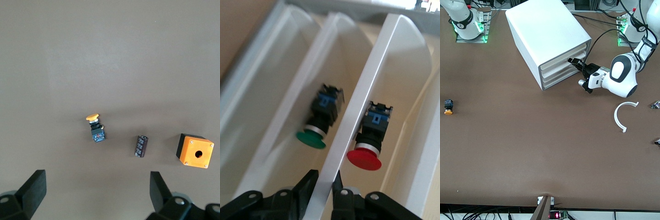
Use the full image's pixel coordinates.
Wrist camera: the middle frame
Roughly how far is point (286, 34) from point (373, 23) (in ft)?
0.35

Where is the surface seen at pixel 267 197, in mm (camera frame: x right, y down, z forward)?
(-40, 56, 113)

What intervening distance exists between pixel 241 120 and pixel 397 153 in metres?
0.28

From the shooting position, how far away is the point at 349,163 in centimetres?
20.6

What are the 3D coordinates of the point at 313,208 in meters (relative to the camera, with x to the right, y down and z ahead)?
(-0.012, 0.075, 0.134)

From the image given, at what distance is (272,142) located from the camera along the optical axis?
0.17m

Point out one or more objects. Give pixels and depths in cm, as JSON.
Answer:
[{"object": "green-capped button", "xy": [314, 128], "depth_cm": 21.4}]

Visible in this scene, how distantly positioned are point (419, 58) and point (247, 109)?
0.21 metres

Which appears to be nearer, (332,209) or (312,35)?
(332,209)

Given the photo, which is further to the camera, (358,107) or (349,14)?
(349,14)

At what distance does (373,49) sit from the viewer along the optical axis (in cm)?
16.6

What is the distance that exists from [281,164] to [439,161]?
260 millimetres

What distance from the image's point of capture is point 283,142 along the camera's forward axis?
187 mm

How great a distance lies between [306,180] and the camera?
0.14 m

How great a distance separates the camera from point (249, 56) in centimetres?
20.3

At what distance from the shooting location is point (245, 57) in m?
0.20

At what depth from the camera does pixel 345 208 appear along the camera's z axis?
94mm

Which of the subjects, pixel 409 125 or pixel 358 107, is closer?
pixel 358 107
